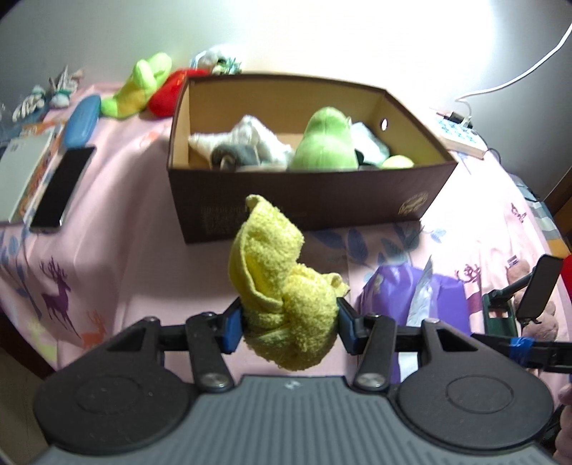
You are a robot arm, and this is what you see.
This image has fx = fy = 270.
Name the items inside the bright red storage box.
The box is brown, not bright red, and it has soft toys in it.
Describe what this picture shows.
A black gripper is at a fuzzy yellow item above a pink patterned cloth, with an open brown box of soft toys behind it and other objects around.
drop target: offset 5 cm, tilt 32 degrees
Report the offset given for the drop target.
The drop target's offset is 5 cm.
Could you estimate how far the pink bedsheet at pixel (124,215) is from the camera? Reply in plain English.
The distance between the lens and the pink bedsheet at pixel (124,215) is 0.304 metres.
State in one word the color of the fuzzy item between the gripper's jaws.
Yellow
